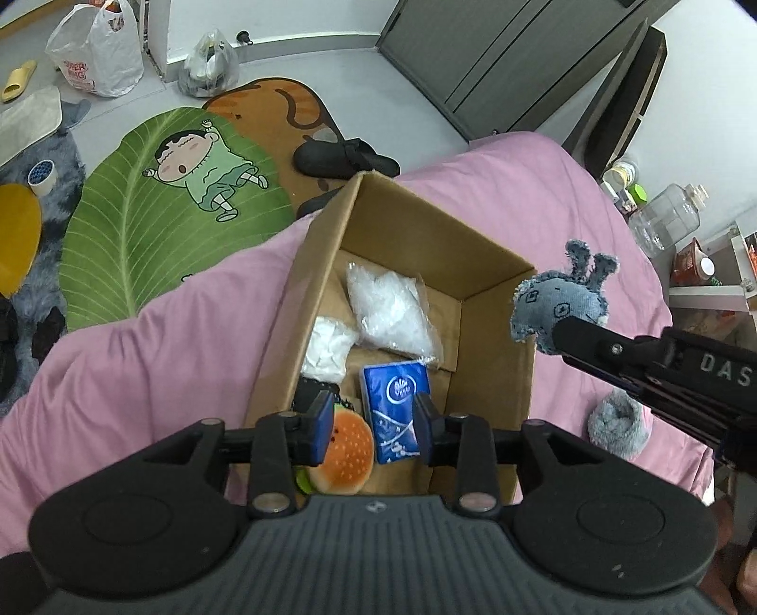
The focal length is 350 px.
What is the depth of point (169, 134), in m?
0.736
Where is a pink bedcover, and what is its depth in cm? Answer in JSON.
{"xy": [117, 387], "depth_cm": 19.6}
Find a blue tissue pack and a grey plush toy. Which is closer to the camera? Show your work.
Blue tissue pack: pixel (390, 385), depth ≈ 24.8 cm
Grey plush toy: pixel (548, 297), depth ≈ 17.7 cm
Comparison: 17.7 < 24.8
Answer: grey plush toy
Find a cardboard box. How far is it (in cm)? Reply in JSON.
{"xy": [374, 221], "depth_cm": 25.0}
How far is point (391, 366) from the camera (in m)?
0.253
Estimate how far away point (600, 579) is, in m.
0.034
